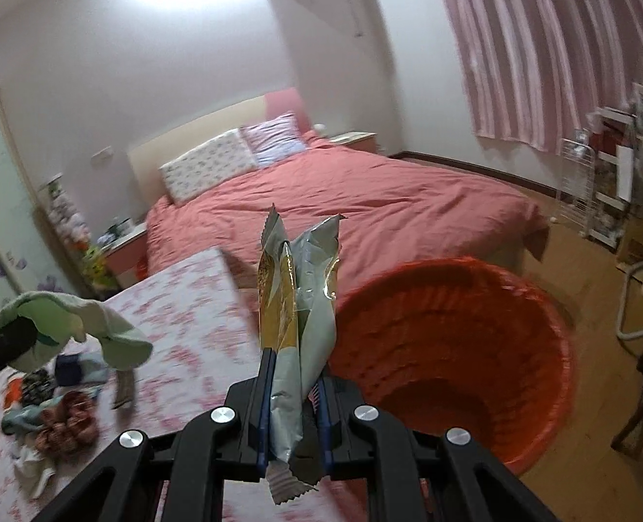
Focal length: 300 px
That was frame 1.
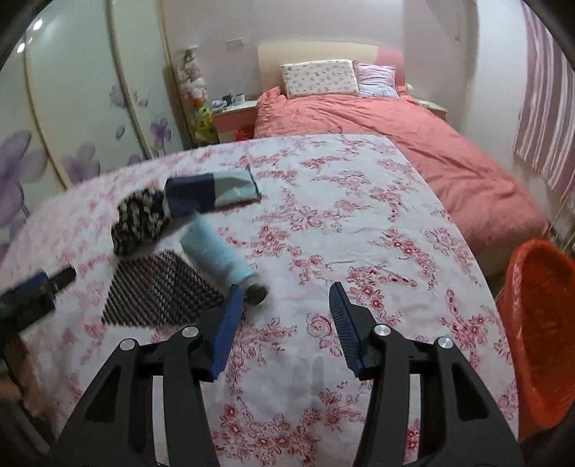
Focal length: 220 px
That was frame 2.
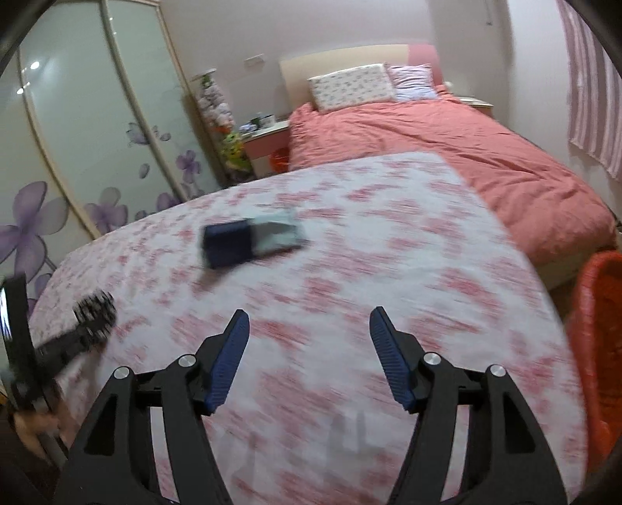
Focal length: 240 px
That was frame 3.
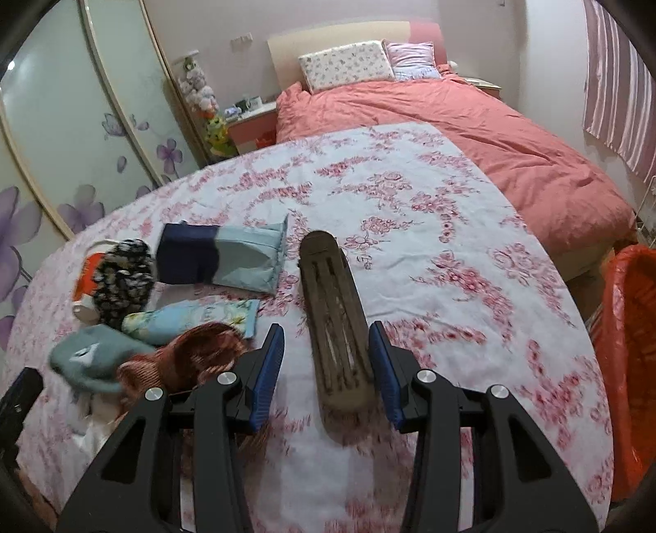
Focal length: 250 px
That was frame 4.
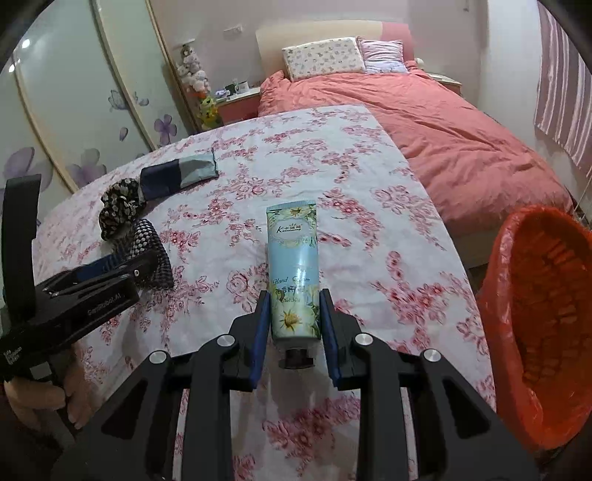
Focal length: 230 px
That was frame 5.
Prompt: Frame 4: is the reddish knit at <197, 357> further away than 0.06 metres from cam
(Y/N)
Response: Y.

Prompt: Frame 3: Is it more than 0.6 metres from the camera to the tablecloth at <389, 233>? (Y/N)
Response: N.

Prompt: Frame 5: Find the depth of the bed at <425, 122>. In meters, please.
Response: Approximately 0.82 metres.

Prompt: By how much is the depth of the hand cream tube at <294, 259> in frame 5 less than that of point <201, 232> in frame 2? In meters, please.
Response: 0.04 metres.

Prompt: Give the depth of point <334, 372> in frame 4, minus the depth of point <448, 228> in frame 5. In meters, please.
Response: -0.39 metres.

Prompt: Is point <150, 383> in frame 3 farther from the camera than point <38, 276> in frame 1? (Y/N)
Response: N.

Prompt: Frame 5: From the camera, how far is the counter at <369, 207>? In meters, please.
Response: Approximately 0.19 metres.

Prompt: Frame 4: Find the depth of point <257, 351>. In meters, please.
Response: Approximately 0.10 metres.

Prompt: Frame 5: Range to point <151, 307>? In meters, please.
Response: Approximately 0.16 metres.

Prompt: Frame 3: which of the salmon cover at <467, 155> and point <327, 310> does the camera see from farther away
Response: The salmon cover at <467, 155>.

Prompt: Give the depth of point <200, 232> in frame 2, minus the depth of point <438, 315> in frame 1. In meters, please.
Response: -0.22 metres.

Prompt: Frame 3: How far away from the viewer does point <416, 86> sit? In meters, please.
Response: Approximately 1.55 metres.

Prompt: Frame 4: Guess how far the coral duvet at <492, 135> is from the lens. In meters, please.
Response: Approximately 0.78 metres.

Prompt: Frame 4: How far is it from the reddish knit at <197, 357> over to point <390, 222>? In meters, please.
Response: Approximately 0.16 metres.

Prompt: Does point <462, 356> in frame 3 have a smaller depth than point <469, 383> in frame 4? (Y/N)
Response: N.

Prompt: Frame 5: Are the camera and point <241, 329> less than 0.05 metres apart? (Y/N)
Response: N.

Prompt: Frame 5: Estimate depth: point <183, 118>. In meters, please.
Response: Approximately 1.83 metres.

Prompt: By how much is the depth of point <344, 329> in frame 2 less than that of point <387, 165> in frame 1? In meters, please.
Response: 1.43 metres.

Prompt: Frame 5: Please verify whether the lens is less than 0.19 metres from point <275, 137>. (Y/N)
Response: N.

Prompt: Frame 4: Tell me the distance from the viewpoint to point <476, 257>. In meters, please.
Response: Approximately 0.15 metres.

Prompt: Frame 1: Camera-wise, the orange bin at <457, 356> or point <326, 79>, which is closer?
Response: The orange bin at <457, 356>.

